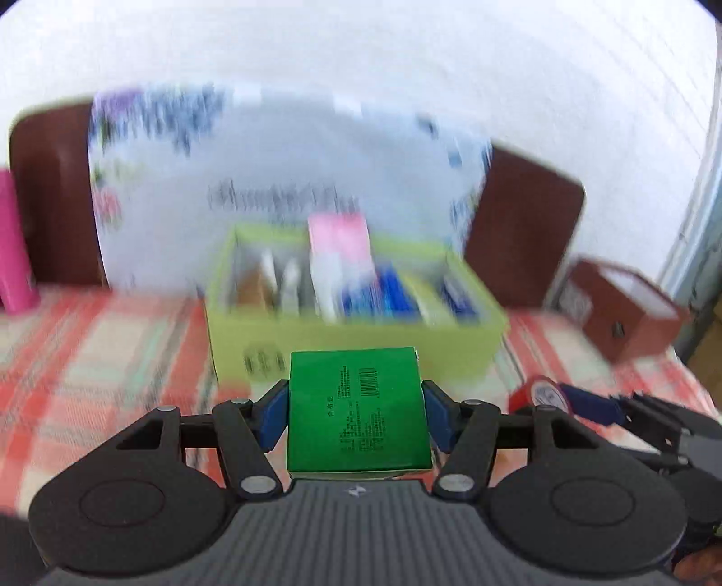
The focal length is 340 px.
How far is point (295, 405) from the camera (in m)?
0.13
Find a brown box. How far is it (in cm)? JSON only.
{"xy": [627, 316], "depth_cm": 40.1}
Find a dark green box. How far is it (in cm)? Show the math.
Location: (357, 415)
Endpoints: (288, 416), (425, 411)
Size in the image = √((425 − 288)² + (416 − 411)²) = 137 px
Real size ≈ 5.4 cm
Distance from the camera = focal length × real size / size in the image = 340 × 5.4 / 137 = 13.4 cm
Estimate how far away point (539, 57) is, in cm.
31.2
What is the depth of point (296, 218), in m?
0.38
